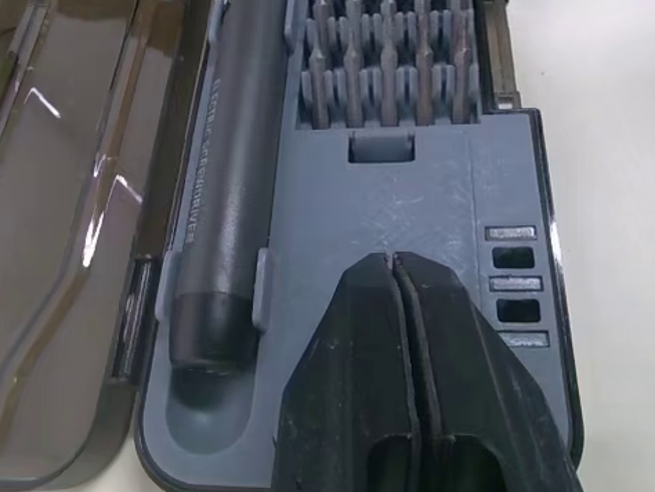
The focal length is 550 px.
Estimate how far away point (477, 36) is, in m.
0.129
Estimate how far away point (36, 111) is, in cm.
15.6
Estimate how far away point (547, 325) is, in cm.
9.5
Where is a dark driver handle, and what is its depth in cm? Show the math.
Location: (228, 158)
Endpoints: (211, 129), (278, 137)
Size in the image = √((278 − 211)² + (137 − 129)²) = 67 px
Actual size ≈ 1.4 cm
Depth = focal length × actual size ÷ size in the image = 550 × 1.4 ÷ 67 = 11.5 cm
